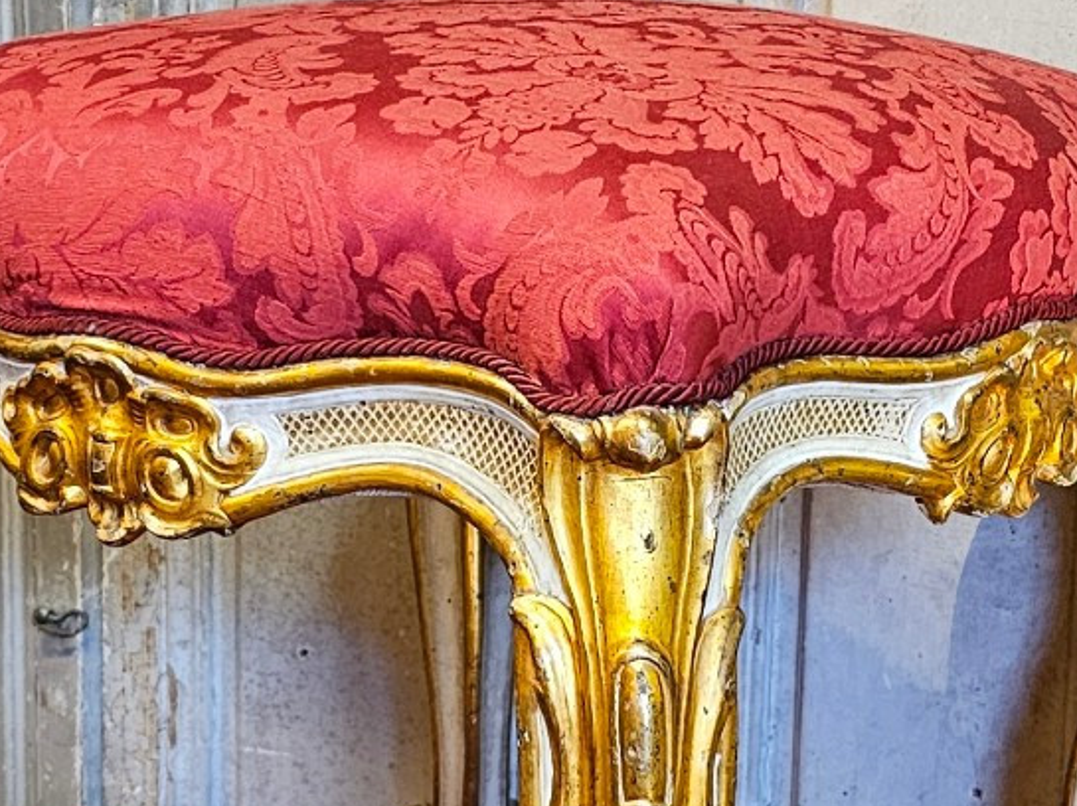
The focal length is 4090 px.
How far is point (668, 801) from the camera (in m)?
1.41
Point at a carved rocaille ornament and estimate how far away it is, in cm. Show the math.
Position in the image: (123, 449)
Endpoints: (4, 409), (238, 486)
Apparent span = sqrt((238 - 4)**2 + (486 - 409)**2) = 246 px
Real span ~ 9.1 cm
Distance from the camera = focal length * real span / apparent span = 4090 * 9.1 / 246 = 151.3 cm
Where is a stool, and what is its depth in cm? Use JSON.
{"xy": [538, 400], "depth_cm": 142.2}
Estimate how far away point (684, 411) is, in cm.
141.1
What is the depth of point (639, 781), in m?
1.41
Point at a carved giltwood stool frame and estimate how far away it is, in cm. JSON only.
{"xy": [583, 696], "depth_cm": 141.6}
